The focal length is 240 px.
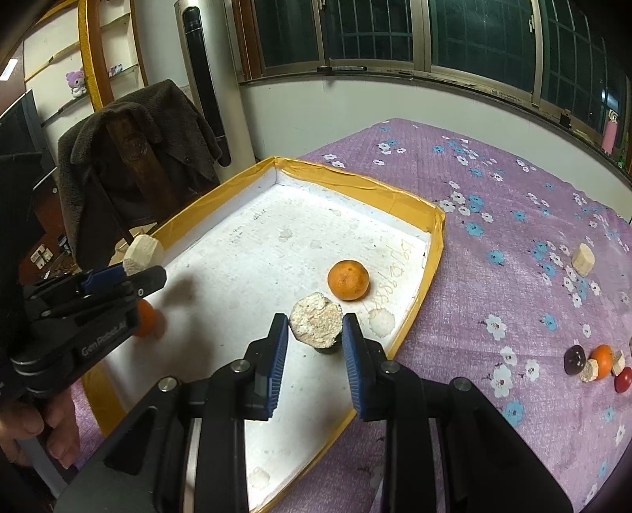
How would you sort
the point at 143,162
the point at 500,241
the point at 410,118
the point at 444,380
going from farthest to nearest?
1. the point at 410,118
2. the point at 143,162
3. the point at 500,241
4. the point at 444,380

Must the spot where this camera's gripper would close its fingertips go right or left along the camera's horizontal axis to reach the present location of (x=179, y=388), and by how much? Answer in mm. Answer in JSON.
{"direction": "left", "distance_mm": 42}

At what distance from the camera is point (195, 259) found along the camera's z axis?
0.23 m

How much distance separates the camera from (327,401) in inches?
5.40

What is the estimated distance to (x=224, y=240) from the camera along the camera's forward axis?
9.56 inches

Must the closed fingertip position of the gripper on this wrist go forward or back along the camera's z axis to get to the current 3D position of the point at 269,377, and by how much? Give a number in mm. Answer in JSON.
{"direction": "back", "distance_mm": 60}

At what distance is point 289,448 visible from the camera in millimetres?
117

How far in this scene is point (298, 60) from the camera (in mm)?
1237

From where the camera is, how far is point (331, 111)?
127.3 cm

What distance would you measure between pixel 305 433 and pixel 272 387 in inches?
3.45

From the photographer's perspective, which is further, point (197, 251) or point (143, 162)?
point (143, 162)

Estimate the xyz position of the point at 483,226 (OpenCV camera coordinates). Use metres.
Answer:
(0.204, -0.040, 0.237)

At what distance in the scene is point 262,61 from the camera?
53.78 inches

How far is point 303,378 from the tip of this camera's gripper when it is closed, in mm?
47

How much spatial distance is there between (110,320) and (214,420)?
3.22 inches

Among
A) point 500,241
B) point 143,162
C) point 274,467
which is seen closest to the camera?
point 274,467

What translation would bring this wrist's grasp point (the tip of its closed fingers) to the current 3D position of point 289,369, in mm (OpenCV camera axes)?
(-17, 38, 24)

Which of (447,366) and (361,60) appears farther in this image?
(361,60)

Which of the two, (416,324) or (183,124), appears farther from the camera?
(183,124)

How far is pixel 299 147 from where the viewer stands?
163.2 centimetres

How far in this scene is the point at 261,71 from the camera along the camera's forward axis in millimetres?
1423

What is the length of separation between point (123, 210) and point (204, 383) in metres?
0.88

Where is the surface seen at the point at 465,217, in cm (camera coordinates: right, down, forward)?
(18.6, -5.2, 25.1)

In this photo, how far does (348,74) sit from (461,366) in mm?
1410

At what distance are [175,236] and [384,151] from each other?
35.8cm

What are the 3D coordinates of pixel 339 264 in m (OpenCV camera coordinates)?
(0.020, 0.003, 0.182)

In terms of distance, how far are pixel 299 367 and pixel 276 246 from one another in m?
0.12
